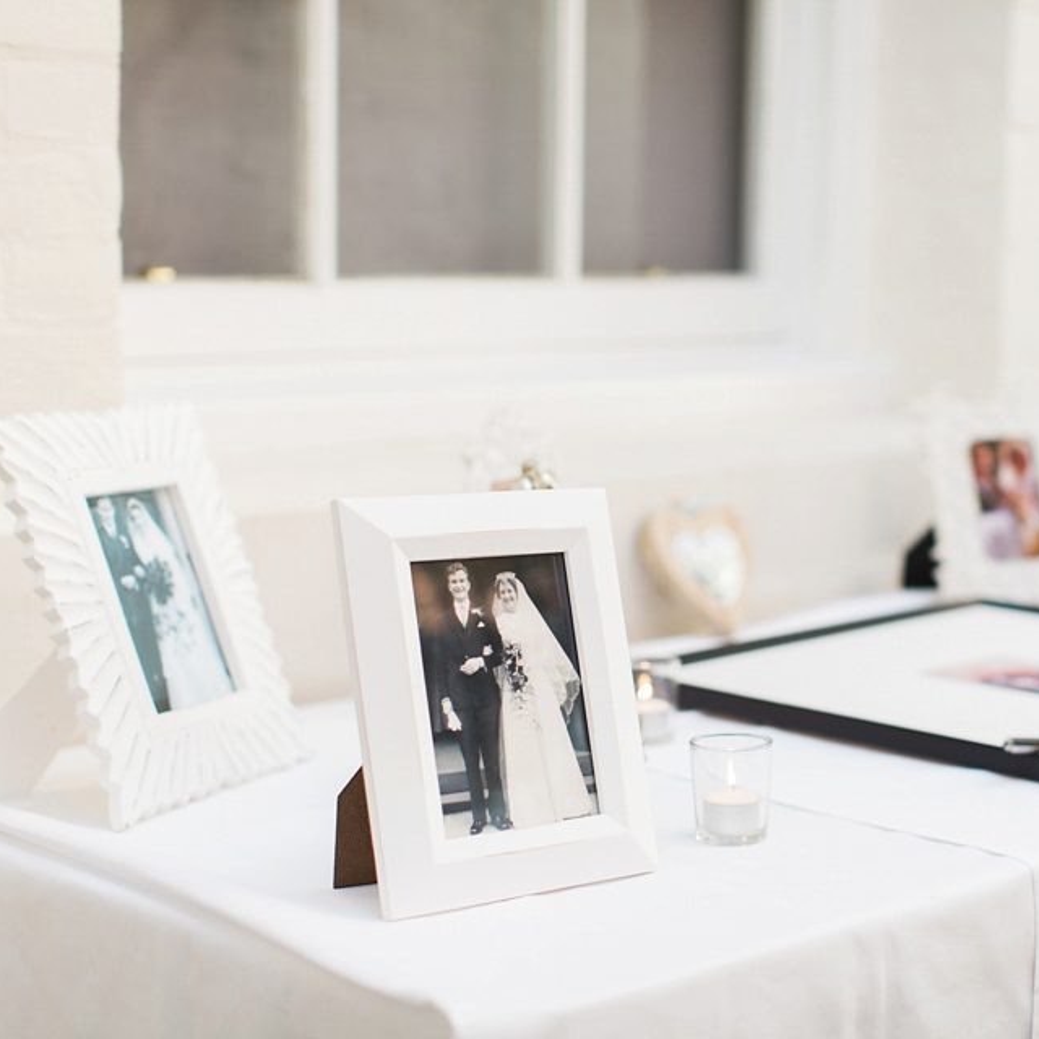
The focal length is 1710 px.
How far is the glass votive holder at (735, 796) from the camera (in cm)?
117.8
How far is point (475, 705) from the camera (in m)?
1.05
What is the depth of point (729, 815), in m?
1.16
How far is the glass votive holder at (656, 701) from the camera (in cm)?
145.4
